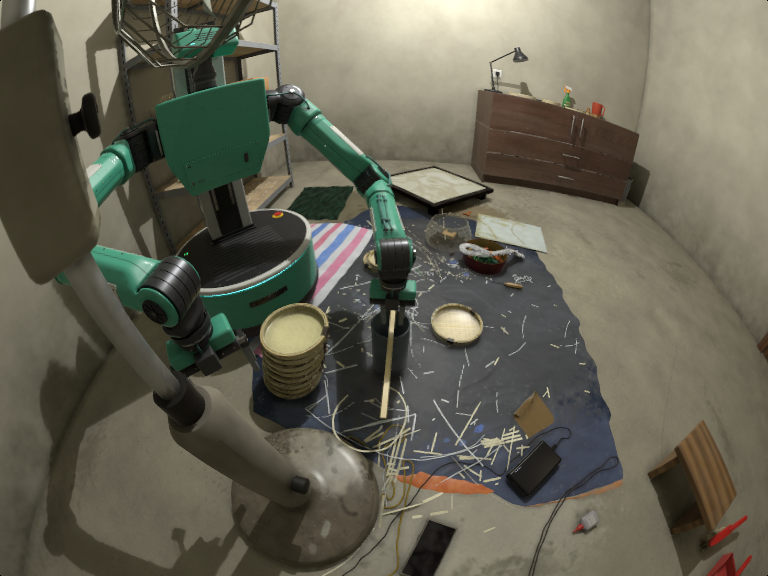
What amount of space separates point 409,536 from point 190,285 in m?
0.693

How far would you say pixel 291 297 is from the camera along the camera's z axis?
3.122ft

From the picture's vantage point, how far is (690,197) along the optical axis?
4.659ft

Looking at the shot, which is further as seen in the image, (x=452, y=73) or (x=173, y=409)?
(x=452, y=73)

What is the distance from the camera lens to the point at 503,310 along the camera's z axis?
42.68 inches

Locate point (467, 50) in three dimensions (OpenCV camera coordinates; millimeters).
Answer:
(745, -2120, 1888)

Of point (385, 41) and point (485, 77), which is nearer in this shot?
point (385, 41)

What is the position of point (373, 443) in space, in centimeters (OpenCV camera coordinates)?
(-2.8, 41.9, 70.2)

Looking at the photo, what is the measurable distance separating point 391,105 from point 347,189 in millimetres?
1064

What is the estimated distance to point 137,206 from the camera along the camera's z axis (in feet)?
3.276

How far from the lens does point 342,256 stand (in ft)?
4.499

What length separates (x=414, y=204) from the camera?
1.836 m

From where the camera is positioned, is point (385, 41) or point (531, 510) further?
point (385, 41)

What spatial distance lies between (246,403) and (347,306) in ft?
1.720

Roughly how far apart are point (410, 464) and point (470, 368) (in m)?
0.371

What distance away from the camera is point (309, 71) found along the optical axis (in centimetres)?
212.1

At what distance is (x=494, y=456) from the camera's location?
25.71 inches

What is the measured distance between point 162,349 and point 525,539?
137.6cm

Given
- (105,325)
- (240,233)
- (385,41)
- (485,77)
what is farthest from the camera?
(485,77)

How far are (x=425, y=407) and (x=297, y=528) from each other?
0.486m

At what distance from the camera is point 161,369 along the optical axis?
0.196 metres

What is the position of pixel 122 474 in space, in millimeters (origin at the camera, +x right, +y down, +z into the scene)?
(-831, 593, 504)

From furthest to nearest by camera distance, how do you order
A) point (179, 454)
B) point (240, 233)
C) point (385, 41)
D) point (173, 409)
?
1. point (385, 41)
2. point (240, 233)
3. point (179, 454)
4. point (173, 409)
